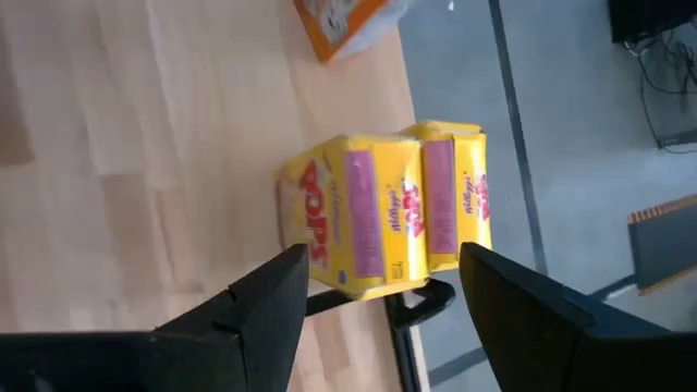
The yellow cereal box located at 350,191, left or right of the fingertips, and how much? 0.5 inches to the left.
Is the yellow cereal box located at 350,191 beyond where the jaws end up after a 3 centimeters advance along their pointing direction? Yes.
